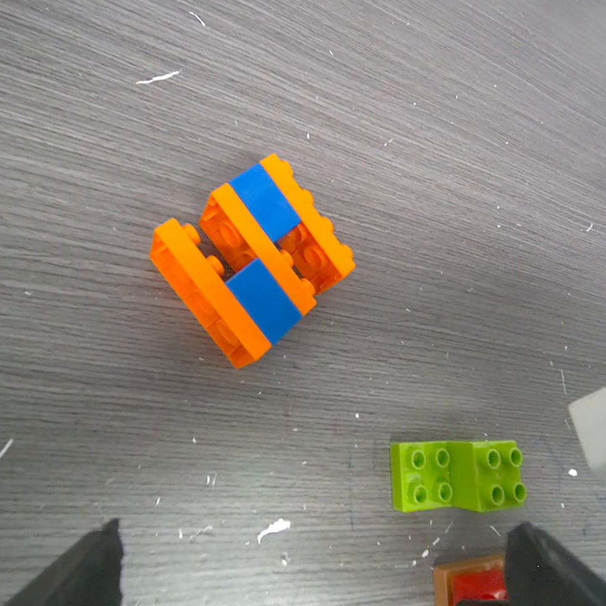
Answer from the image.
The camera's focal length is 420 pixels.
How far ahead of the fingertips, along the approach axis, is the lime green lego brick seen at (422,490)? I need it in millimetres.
Approx. 92 millimeters.
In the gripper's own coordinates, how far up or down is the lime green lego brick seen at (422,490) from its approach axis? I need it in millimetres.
Down 81 millimeters.
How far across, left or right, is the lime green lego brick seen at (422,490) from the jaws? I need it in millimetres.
Right 61 millimeters.
